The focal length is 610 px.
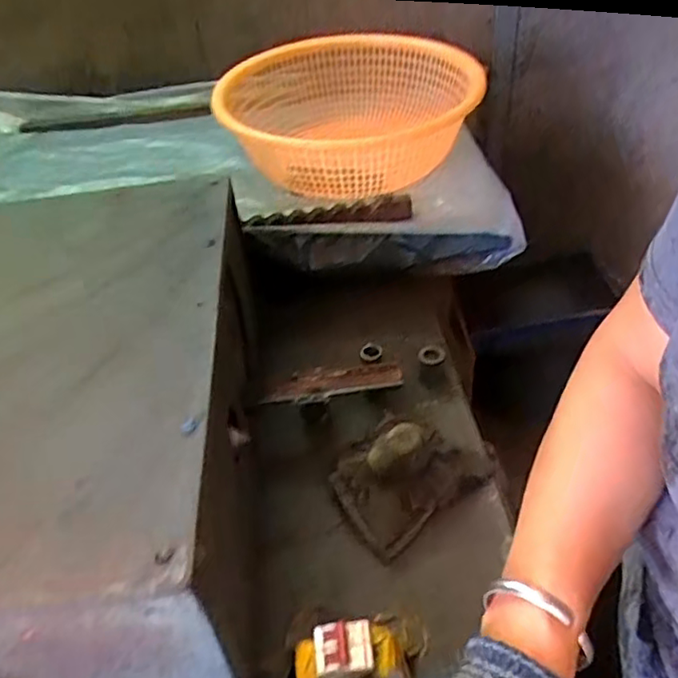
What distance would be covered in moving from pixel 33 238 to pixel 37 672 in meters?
0.468

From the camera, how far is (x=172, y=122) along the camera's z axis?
1179 millimetres

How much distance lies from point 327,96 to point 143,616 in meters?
0.972

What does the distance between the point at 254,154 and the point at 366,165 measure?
0.158 metres

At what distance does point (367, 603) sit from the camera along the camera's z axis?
22.40 inches

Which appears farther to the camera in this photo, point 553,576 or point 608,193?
point 608,193

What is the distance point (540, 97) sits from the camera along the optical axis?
131.6 cm

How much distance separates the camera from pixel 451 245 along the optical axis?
853 mm

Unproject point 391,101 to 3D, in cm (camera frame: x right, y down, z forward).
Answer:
(9.1, -41.3, 105.9)

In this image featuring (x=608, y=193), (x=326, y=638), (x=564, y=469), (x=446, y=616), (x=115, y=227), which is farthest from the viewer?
(x=608, y=193)

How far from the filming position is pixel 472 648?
31.9cm

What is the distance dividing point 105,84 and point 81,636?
1062 millimetres

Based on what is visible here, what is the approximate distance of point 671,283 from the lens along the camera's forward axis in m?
0.327

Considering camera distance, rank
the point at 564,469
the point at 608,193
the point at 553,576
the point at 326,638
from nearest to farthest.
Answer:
the point at 553,576, the point at 564,469, the point at 326,638, the point at 608,193

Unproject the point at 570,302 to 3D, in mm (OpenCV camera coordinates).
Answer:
(572, -90, 1502)

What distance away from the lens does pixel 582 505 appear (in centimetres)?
34.9

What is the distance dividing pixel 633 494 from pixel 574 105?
48.13 inches

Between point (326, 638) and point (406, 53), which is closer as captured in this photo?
point (326, 638)

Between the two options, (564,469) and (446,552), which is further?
(446,552)

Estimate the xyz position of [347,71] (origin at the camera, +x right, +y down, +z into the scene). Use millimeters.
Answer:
(15, -485, 1101)

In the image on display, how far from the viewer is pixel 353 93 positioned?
1.105 m

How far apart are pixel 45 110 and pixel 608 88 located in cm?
118.5

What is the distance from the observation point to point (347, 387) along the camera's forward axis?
0.704 meters
